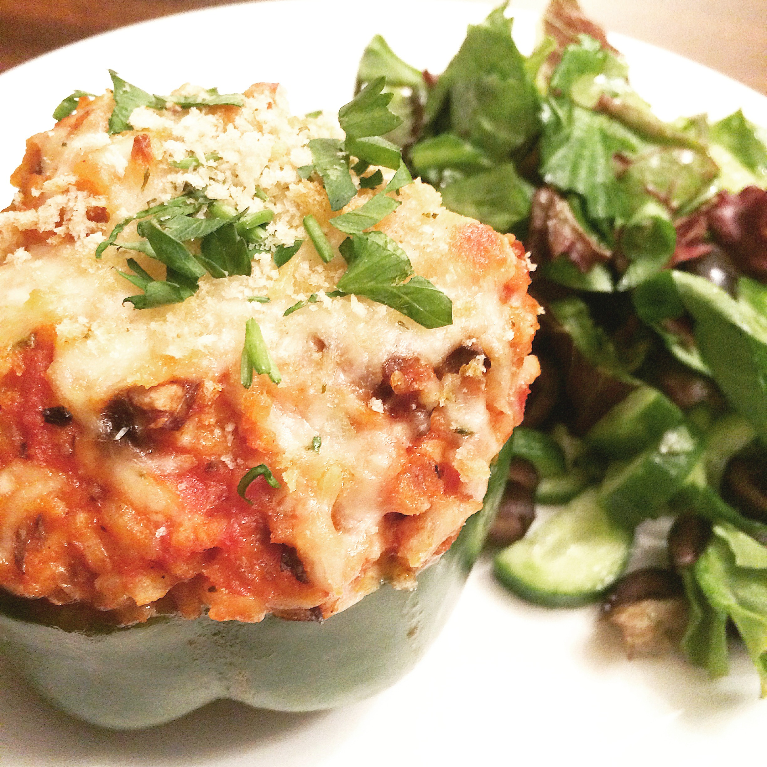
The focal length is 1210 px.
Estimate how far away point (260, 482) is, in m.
0.181
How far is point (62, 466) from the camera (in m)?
0.181
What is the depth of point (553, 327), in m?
0.273
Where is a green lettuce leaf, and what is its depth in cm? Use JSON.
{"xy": [491, 197], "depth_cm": 27.6}
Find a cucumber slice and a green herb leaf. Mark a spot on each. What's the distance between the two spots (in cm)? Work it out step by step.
Cucumber slice: pixel (566, 556), depth ≈ 24.2 cm
Green herb leaf: pixel (585, 157), depth ≈ 27.4 cm
Offset in the image plane ≈ 8.6 cm
Depth offset = 27.4 - 24.2 = 3.2 cm
Distance = √(offset in the image plane² + depth offset²) = √(8.6² + 3.2²) = 9.2 cm
